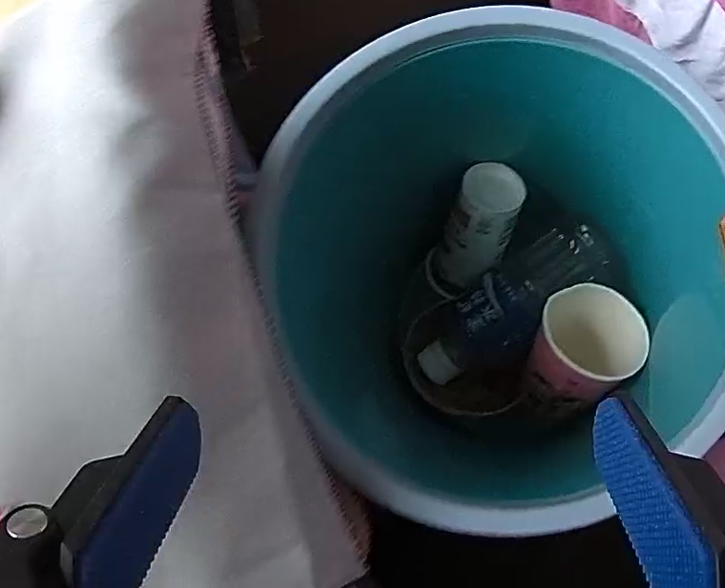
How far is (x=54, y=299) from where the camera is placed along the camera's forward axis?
212 millimetres

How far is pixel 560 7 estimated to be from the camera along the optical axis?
17.38 inches

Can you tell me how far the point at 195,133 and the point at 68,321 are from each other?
94 mm

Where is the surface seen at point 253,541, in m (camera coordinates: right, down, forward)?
(-0.038, 0.084, 0.185)

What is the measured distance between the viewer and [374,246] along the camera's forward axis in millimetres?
378

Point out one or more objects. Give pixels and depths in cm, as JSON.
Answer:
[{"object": "bottle", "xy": [473, 330], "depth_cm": 40.5}, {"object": "pink paper cup", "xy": [585, 350], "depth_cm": 35.2}, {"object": "teal bin", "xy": [313, 170], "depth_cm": 27.9}]

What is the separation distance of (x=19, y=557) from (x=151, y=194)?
172 mm

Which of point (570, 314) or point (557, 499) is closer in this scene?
point (557, 499)

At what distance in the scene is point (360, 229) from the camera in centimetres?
34.9

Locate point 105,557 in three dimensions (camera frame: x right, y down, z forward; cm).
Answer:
(-3.8, 3.9, 7.4)

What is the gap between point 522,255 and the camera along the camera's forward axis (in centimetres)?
40.2

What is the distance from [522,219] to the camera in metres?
0.413

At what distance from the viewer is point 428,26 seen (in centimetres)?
25.7

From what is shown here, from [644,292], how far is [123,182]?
31.9 centimetres

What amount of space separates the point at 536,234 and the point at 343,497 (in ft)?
0.857

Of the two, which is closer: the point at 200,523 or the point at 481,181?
the point at 200,523

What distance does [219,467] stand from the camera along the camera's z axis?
0.191m

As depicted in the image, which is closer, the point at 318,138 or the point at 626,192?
the point at 318,138
